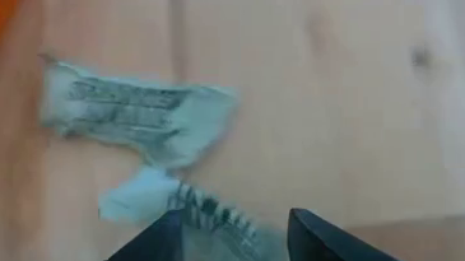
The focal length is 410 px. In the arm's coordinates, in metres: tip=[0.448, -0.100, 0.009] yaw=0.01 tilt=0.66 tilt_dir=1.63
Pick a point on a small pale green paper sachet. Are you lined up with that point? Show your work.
Small pale green paper sachet: pixel (219, 233)
Going straight down, the gripper lands at: (241, 228)
Gap right in the picture: about -0.005 m
Gap up in the picture: about -0.001 m
Picture right, in the arm's axes = (cos(yaw), sin(yaw)) = (cos(0.01), sin(0.01)) = (1.000, 0.010)
Picture up, in the arm's axes = (-sin(yaw), cos(yaw)) = (-0.010, 1.000)
Move = gap right * picture right + gap up * picture up = -0.005 * (1.000, 0.010) + (-0.001) * (-0.010, 1.000) = (-0.005, -0.001) m
Target = tip + move = (0.448, -0.100) + (-0.005, -0.001) = (0.443, -0.101) m
Length of the move = sqrt((-0.005)^2 + (-0.001)^2) = 0.005 m
Lined up (within 0.02 m)? 0.005 < 0.02, so yes
